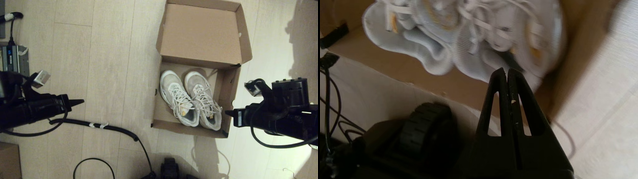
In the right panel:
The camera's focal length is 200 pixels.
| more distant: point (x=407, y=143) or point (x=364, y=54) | point (x=407, y=143) |
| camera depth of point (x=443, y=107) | 481 mm |
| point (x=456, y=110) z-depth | 494 mm |
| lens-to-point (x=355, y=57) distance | 272 mm |
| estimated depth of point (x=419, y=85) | 250 mm |
